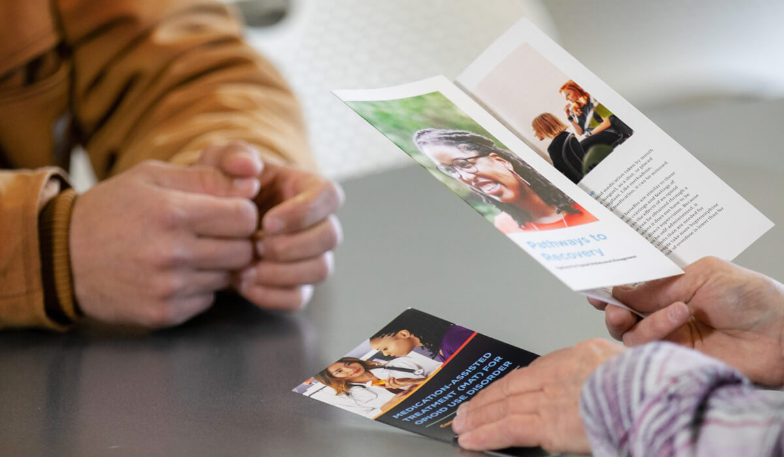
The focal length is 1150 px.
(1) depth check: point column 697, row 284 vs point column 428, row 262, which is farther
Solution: point column 428, row 262
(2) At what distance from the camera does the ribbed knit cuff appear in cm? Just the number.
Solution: 67.8
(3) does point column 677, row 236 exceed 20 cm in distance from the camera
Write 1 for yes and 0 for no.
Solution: 1
